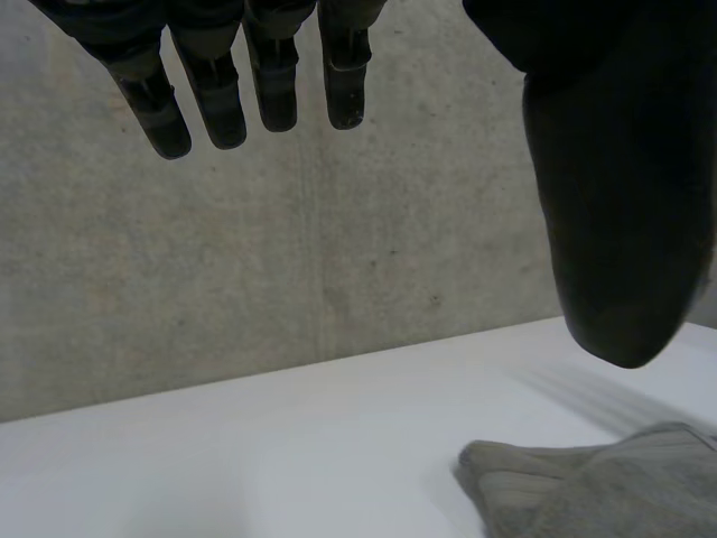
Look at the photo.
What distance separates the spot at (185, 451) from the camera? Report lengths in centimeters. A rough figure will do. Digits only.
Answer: 51
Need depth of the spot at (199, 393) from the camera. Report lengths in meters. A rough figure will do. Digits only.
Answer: 0.63
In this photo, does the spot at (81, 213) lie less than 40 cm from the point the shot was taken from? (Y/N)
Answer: N
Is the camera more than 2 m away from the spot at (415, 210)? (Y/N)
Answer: N
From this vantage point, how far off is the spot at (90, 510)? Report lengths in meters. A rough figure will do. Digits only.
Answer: 0.42
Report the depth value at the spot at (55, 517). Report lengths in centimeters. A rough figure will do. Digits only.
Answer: 41
